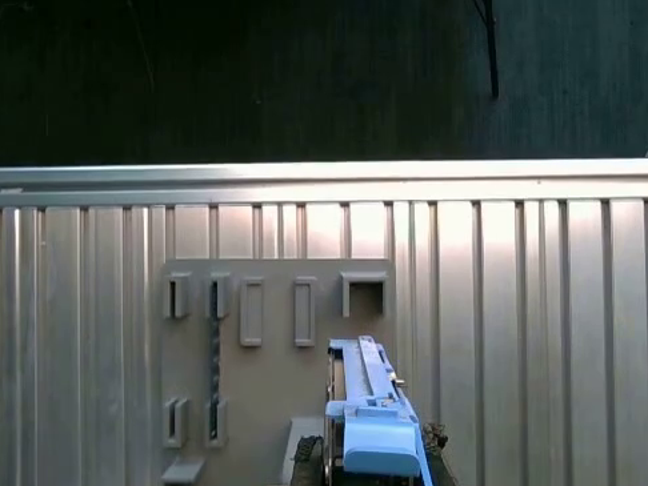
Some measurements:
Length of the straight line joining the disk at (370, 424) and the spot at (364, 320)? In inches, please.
Around 13.3 in.
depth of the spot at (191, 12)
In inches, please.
The spot at (191, 12) sits about 50.7 in away.
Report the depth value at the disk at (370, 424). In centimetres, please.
I'd say 13.1 cm.
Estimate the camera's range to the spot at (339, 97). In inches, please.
The spot at (339, 97) sits about 49.8 in away.
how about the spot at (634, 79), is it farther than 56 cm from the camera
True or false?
true
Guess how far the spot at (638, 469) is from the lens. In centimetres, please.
The spot at (638, 469) sits about 46.8 cm away.
